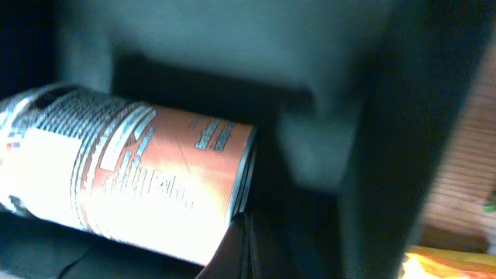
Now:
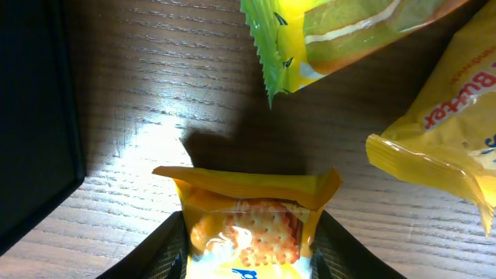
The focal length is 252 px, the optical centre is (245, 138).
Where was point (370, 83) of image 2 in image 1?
out of view
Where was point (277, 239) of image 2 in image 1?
out of view
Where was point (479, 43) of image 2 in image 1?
out of view
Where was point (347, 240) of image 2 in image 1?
on the gripper
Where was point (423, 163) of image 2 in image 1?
out of view
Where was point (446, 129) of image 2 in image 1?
out of view
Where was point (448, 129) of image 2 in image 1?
out of view
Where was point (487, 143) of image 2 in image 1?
out of view
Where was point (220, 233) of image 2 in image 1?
out of view
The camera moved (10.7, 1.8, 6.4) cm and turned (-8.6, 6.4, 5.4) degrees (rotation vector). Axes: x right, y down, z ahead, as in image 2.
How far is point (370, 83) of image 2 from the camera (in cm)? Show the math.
In image 1: out of view, so can't triangulate
Depth by eye ≈ 9.0 cm
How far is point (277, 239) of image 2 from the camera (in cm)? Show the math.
In image 1: out of view, so can't triangulate
Depth by eye ≈ 8.2 cm
